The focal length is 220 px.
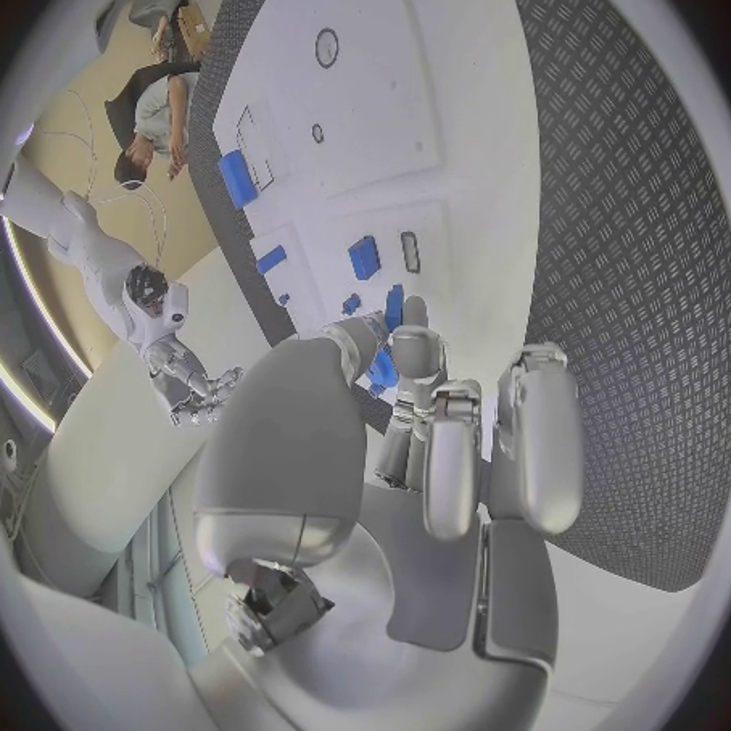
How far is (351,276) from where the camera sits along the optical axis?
0.658ft

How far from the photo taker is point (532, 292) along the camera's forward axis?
0.327 ft

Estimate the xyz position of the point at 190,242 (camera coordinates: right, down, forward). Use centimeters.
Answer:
(-134.9, -75.7, 127.6)

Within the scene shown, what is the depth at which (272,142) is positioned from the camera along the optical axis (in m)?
0.15

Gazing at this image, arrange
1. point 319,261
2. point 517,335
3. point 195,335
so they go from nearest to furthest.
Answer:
point 517,335 < point 319,261 < point 195,335

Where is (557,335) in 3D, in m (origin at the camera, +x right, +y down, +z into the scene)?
(0.121, -0.015, 0.106)

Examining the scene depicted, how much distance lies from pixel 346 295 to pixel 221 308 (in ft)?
5.20

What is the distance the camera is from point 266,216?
25.3cm

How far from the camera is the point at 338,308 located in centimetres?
24.9

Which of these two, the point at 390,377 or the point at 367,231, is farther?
the point at 390,377

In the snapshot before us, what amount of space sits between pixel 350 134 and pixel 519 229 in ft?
0.37

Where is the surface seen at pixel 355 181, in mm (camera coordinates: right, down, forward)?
(-7, -103, 133)

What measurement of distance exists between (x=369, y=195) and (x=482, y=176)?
7.7 centimetres

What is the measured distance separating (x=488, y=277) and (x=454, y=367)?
0.247 ft

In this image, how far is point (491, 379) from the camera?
5.99 inches

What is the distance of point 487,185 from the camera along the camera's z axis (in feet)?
0.28

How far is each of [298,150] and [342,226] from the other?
2.71 inches

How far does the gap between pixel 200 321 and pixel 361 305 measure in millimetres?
1649

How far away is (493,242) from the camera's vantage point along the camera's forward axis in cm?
10.0

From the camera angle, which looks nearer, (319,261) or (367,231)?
(367,231)

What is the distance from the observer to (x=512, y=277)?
0.10 metres

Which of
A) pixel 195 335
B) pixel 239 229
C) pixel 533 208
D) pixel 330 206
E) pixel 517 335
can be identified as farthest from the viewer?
pixel 195 335

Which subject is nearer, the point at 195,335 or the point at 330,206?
the point at 330,206
